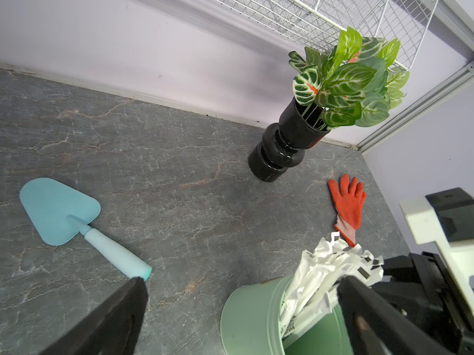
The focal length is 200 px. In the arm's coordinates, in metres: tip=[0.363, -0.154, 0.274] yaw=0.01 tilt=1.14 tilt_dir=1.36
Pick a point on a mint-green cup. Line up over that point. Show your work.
Mint-green cup: pixel (250, 311)
Where the gripper would land: (160, 313)
Gap right in the picture ~ 0.093 m
Gap up in the picture ~ 0.000 m
Picture right, in the arm's axes = (cos(yaw), sin(yaw)) = (cos(0.01), sin(0.01)) = (1.000, 0.010)
Picture up, in the arm's axes = (-sin(yaw), cos(yaw)) = (-0.010, 1.000)
Move = gap right * picture right + gap up * picture up = 0.093 * (1.000, 0.010) + 0.000 * (-0.010, 1.000) = (0.093, 0.001) m
Target = tip + move = (0.363, -0.154) + (0.093, 0.001) = (0.456, -0.153) m
Distance to move = sqrt(0.093**2 + 0.001**2) = 0.093 m
Lined up to begin with (within 0.02 m)? 0.093 >= 0.02, so no
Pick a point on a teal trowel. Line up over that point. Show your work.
Teal trowel: pixel (61, 210)
Where the gripper would land: (160, 313)
Gap right in the picture ~ -0.159 m
Gap up in the picture ~ 0.110 m
Picture right, in the arm's axes = (cos(yaw), sin(yaw)) = (cos(0.01), sin(0.01)) = (1.000, 0.010)
Picture up, in the arm's axes = (-sin(yaw), cos(yaw)) = (-0.010, 1.000)
Move = gap right * picture right + gap up * picture up = -0.159 * (1.000, 0.010) + 0.110 * (-0.010, 1.000) = (-0.160, 0.108) m
Target = tip + move = (0.363, -0.154) + (-0.160, 0.108) = (0.203, -0.046) m
Distance to move = sqrt((-0.160)**2 + 0.108**2) = 0.193 m
Lined up to begin with (within 0.02 m)? 0.193 >= 0.02, so no
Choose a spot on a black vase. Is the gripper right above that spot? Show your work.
Black vase: pixel (290, 136)
Where the gripper would land: (160, 313)
Gap right in the picture ~ 0.156 m
Gap up in the picture ~ 0.257 m
Picture right, in the arm's axes = (cos(yaw), sin(yaw)) = (cos(0.01), sin(0.01)) = (1.000, 0.010)
Picture up, in the arm's axes = (-sin(yaw), cos(yaw)) = (-0.010, 1.000)
Move = gap right * picture right + gap up * picture up = 0.156 * (1.000, 0.010) + 0.257 * (-0.010, 1.000) = (0.153, 0.259) m
Target = tip + move = (0.363, -0.154) + (0.153, 0.259) = (0.516, 0.105) m
Distance to move = sqrt(0.153**2 + 0.259**2) = 0.301 m
Lined up (within 0.02 m)? 0.301 >= 0.02, so no
